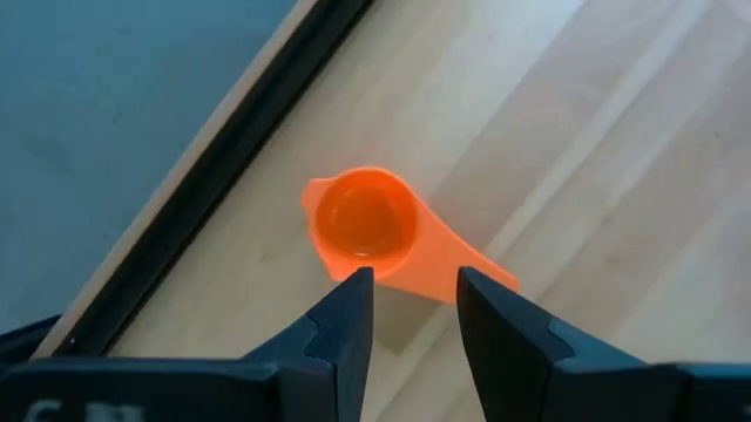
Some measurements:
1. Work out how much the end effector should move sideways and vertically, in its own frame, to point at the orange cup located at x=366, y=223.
Go 1.8 cm to the left and 2.6 cm down.
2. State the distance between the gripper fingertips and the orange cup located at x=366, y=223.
11.8 cm in a straight line.
